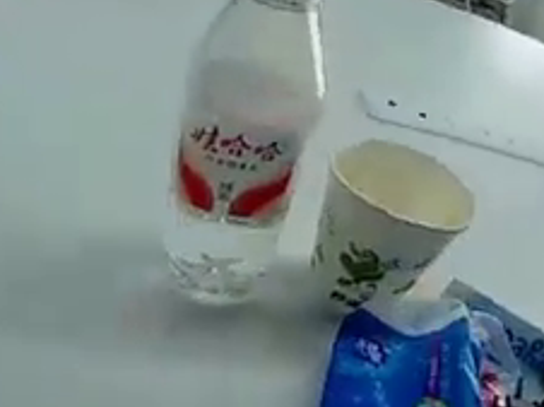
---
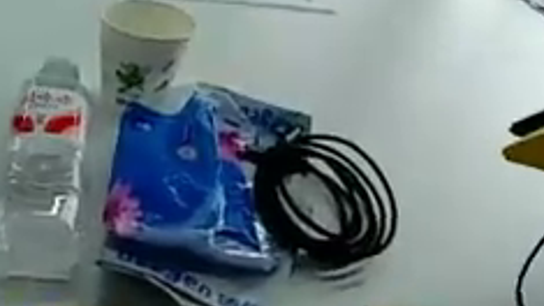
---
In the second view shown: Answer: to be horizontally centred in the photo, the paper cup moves right.
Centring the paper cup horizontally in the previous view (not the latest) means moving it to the left.
